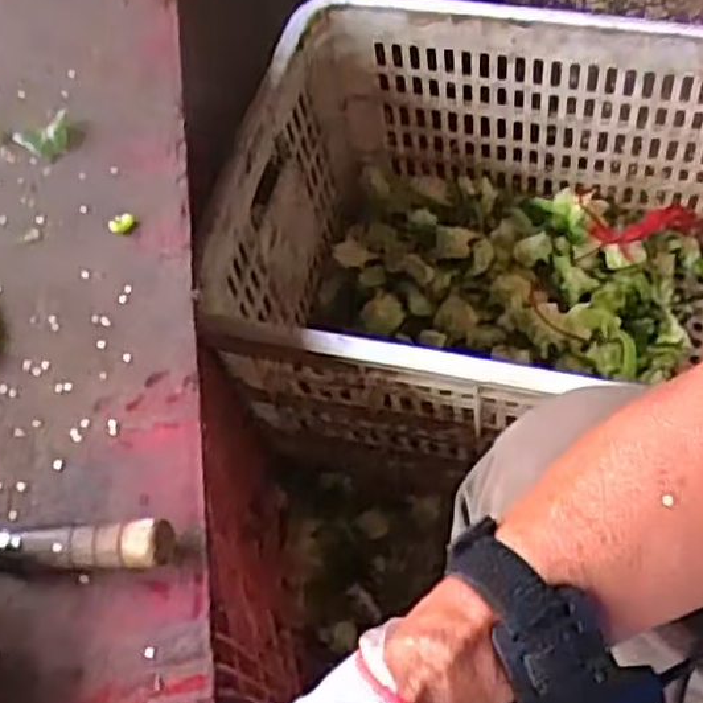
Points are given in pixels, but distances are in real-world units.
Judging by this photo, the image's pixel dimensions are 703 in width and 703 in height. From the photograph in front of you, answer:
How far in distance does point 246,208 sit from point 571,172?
354 millimetres

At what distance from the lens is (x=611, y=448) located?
1.134 feet

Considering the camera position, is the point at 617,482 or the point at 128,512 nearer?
the point at 617,482

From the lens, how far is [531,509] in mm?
343

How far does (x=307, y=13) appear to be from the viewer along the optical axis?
774 millimetres

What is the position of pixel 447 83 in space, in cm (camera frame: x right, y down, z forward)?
(8.9, -24.7, 83.3)

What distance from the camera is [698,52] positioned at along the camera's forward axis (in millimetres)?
724

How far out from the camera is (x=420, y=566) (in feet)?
2.766

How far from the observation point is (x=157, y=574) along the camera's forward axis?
19.76 inches

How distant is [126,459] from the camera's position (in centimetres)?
53.8

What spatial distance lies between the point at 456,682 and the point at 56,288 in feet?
1.322

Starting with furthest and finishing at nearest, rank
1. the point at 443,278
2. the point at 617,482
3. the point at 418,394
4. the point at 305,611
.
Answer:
the point at 443,278 → the point at 305,611 → the point at 418,394 → the point at 617,482

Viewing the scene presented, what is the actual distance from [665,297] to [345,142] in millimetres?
362

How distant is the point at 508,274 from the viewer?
2.952ft

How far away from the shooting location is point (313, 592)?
81.8 centimetres

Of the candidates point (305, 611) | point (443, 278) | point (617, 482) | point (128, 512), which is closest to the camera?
point (617, 482)

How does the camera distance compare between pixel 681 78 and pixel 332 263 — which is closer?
pixel 681 78

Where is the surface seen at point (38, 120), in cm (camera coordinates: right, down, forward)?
(-22.9, -17.0, 69.1)

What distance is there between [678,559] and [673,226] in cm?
64.6

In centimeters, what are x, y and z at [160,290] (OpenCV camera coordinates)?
(-12.0, -3.9, 59.2)

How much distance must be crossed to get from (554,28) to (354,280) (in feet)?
1.031

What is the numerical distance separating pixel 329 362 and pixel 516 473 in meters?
0.261
